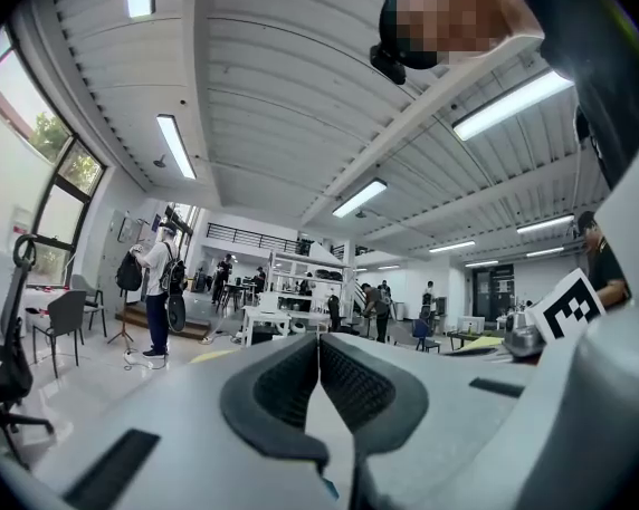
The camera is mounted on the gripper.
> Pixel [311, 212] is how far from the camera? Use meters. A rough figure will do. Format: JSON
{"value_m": 3.60}
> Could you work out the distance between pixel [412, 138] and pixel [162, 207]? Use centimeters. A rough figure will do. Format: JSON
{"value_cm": 579}
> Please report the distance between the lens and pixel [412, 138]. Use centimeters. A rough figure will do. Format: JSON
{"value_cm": 160}
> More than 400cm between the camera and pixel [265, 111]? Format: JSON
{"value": false}
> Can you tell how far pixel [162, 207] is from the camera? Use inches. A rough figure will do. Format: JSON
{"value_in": 140}
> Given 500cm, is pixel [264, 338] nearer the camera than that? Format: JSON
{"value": true}
